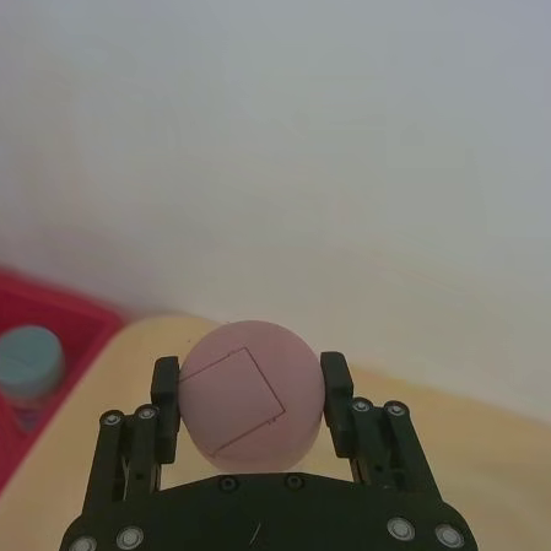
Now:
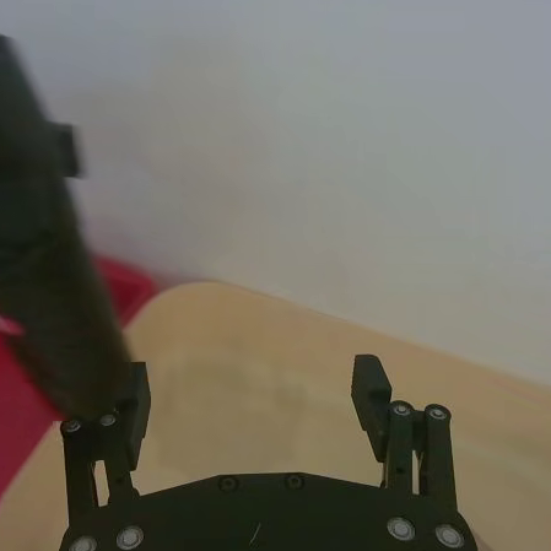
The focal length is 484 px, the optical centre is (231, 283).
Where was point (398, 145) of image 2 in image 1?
[359, 182]
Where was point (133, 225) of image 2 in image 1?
[100, 256]
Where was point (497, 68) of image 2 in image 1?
[451, 110]
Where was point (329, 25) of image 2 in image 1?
[287, 66]
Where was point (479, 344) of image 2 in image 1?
[446, 371]
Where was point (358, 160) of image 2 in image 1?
[321, 195]
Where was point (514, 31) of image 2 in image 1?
[465, 76]
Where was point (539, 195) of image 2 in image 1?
[496, 230]
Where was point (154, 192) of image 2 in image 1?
[120, 224]
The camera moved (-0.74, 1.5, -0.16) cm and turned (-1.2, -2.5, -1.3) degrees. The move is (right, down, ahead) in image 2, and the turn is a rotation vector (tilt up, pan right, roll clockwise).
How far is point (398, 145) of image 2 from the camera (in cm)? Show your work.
Match in image 1: (359, 182)
Lens distortion: small
Corrected for the turn = (359, 182) rotated by (1.2, 2.5, 1.3) degrees = (385, 173)
Shift in y = 173 − 145 = 28 px
Pixels from centre = 173 − 283 = -110 px
Depth = (focal length × move down − pixels from centre × move ahead) / shift = (484 × 1.5 − (-110) × (-0.16)) / 28 = (726 − 17.6) / 28 = 708.4 / 28 = 25.3 cm
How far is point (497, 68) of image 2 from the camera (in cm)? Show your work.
Match in image 1: (451, 110)
Lens distortion: small
Corrected for the turn = (451, 110) rotated by (1.2, 2.5, 1.3) degrees = (483, 100)
Shift in y = 100 − 68 = 32 px
Pixels from centre = 100 − 283 = -183 px
Depth = (focal length × move down − pixels from centre × move ahead) / shift = (484 × 1.5 − (-183) × (-0.16)) / 32 = (726 − 29.28) / 32 = 696.72 / 32 = 21.8 cm
